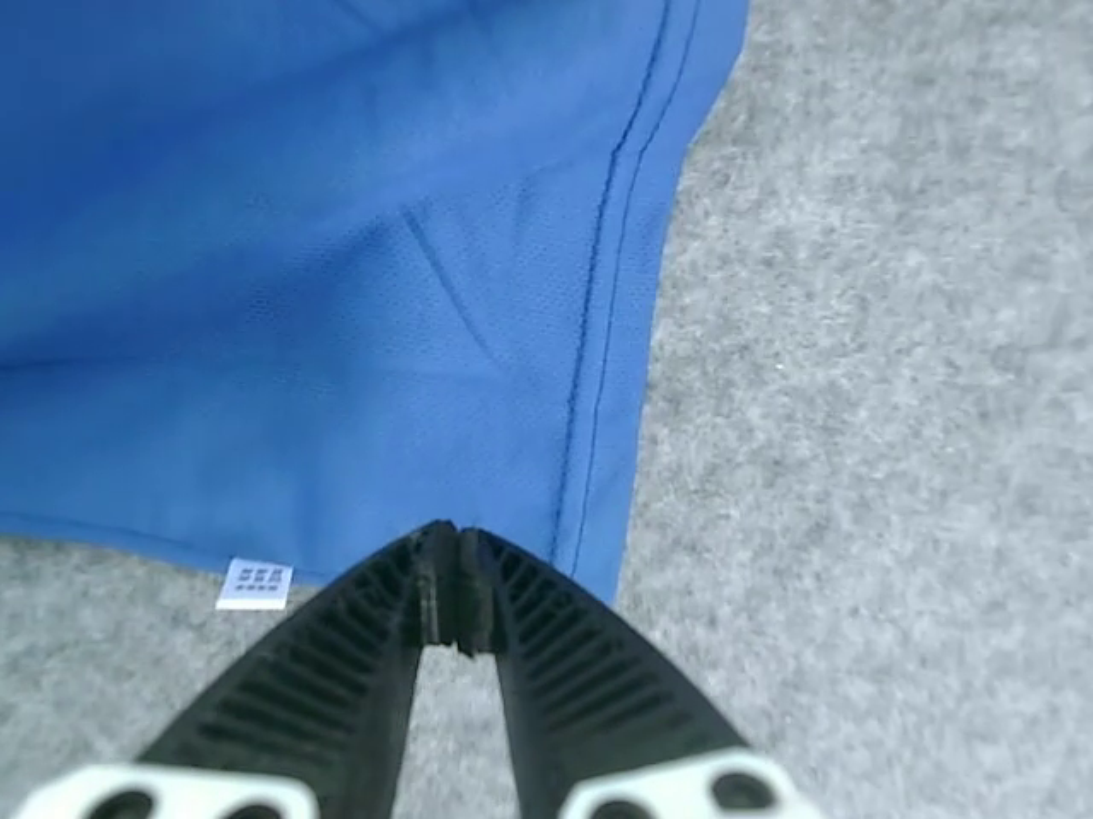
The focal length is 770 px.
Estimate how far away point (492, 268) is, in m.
0.176
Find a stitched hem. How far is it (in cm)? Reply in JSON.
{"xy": [590, 412], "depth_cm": 18.2}
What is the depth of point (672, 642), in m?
0.192
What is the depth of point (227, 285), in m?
0.169
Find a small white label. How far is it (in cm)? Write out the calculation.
Pixel: (253, 586)
Opposite edges: (223, 583), (288, 592)
Size in pixels = sqrt((288 - 223)**2 + (592 - 583)**2) = 66 px
Actual size ~ 1.5 cm
Distance = focal length * actual size / size in pixels = 770 * 1.5 / 66 = 17.5 cm
